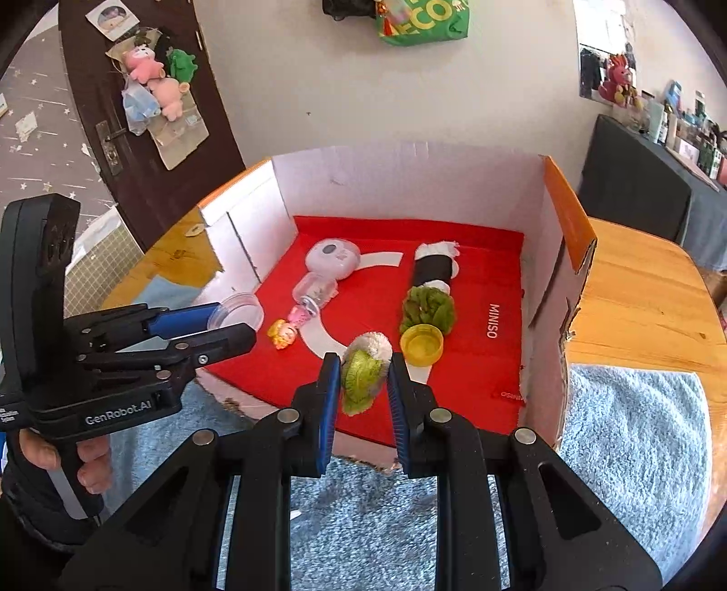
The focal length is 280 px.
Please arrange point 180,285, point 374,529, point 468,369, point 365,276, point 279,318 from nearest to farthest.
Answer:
point 374,529 < point 468,369 < point 279,318 < point 365,276 < point 180,285

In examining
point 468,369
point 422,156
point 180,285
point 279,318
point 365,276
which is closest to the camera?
point 468,369

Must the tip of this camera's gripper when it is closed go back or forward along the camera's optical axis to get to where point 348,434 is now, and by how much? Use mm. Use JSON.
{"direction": "forward", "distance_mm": 31}

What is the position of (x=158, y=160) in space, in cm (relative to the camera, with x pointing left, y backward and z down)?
(94.4, -94.5, -60.4)

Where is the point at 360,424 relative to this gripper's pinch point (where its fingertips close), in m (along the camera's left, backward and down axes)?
(0.002, -0.035, 0.048)

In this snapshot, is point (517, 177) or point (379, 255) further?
point (379, 255)

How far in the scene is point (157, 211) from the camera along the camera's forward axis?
102.4cm

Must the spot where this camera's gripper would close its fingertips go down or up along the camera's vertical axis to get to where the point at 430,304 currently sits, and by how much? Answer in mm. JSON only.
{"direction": "up", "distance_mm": 26}

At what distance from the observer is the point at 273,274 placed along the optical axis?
0.976 ft

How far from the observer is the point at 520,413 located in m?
0.140

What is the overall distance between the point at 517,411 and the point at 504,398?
0.51 inches

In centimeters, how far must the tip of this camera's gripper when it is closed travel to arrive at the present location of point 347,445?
4.7

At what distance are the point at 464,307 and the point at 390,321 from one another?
63 millimetres

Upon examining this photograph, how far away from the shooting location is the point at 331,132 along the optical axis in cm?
120.4

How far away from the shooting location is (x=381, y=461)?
0.108 m

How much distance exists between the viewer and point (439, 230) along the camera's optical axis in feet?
0.876

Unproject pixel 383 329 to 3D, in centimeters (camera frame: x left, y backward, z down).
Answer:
(-1.8, -22.0, 3.1)

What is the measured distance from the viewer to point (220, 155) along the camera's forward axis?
1.313 meters

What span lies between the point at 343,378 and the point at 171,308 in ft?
0.970

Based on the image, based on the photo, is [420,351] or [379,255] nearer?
[420,351]

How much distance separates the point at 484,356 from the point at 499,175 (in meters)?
0.149

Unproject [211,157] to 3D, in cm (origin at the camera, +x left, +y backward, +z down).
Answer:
(82.2, -125.2, -72.3)

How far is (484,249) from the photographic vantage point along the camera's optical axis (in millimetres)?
257

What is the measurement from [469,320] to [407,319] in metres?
0.050

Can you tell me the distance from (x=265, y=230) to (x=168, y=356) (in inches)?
8.14

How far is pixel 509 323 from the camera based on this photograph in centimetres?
19.8
